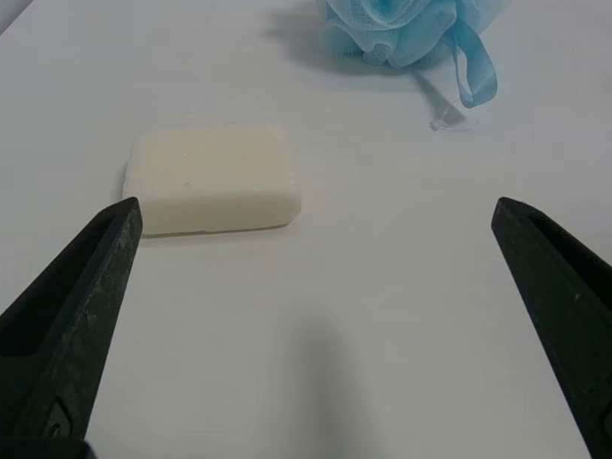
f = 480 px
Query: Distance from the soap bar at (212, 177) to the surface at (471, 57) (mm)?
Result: 188
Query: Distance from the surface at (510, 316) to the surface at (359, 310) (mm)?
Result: 64
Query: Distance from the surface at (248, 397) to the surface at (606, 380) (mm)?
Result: 125
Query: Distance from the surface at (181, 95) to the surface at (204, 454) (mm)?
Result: 245
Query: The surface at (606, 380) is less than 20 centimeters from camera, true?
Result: Yes
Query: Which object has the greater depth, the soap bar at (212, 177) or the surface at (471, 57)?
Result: surface at (471, 57)
